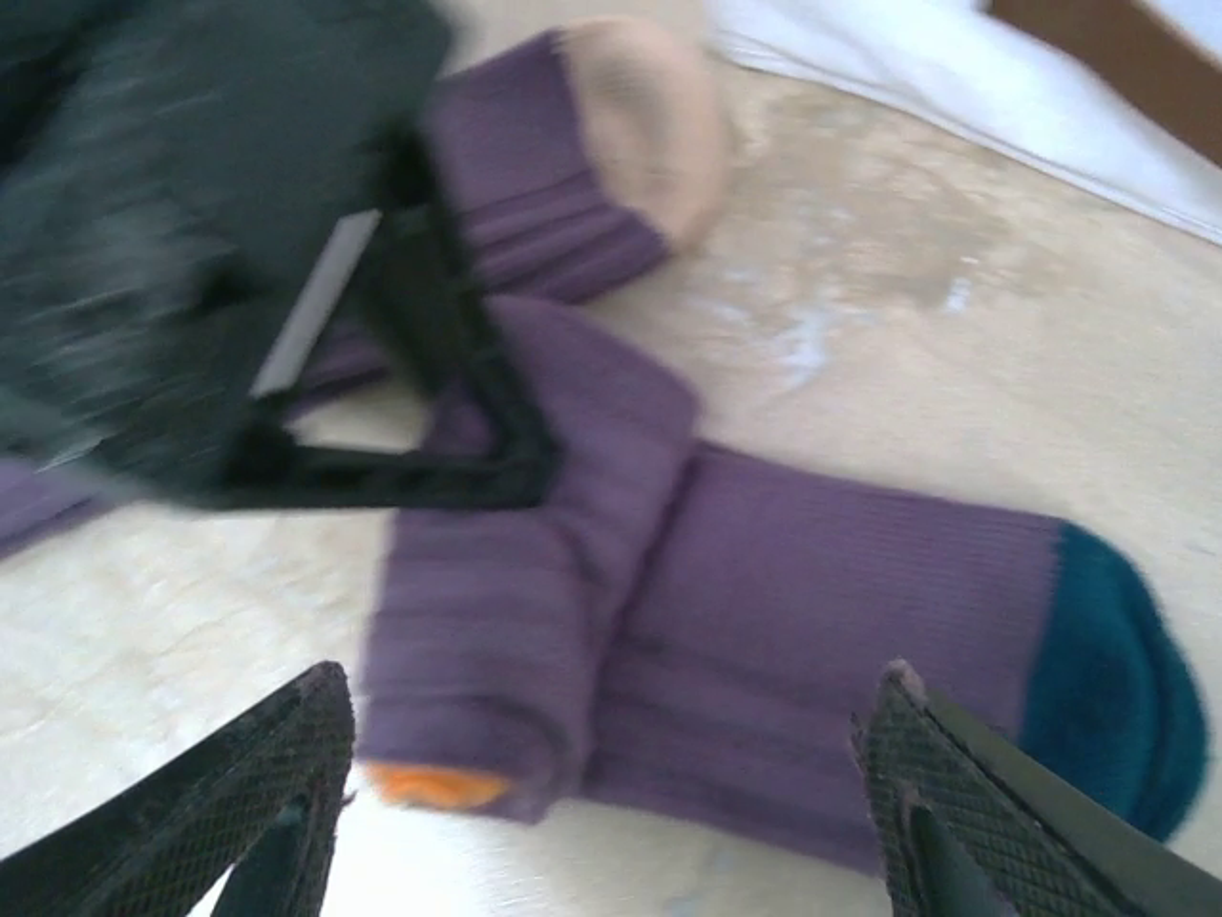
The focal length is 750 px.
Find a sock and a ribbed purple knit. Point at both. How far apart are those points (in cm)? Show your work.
Sock: at (663, 640), depth ≈ 16.3 cm
Ribbed purple knit: at (548, 237), depth ≈ 19.7 cm
Gap across the image ≈ 10.1 cm
Depth gap = 19.7 − 16.3 = 3.4 cm
Straight-line distance = √(gap across the image² + depth gap²) = √(10.1² + 3.4²) = 10.7 cm
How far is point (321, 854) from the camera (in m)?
0.08
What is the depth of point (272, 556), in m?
0.18
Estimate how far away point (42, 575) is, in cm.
18.4
